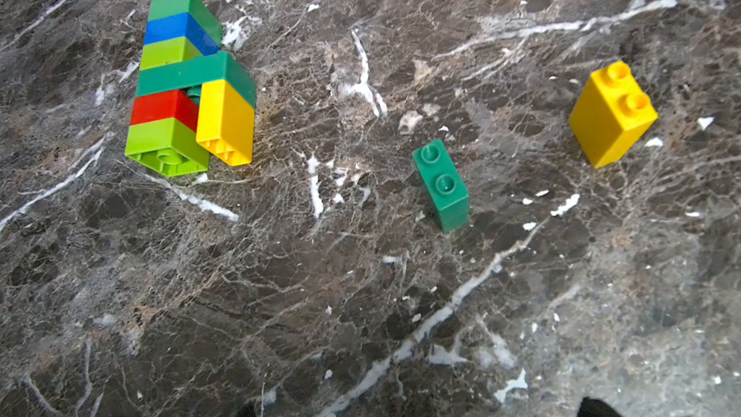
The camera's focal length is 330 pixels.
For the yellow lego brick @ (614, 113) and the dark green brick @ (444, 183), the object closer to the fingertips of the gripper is the dark green brick.
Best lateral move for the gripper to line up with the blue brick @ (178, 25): left.
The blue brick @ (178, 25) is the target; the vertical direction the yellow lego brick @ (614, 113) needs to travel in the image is up.
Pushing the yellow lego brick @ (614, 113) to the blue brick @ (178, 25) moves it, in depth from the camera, farther
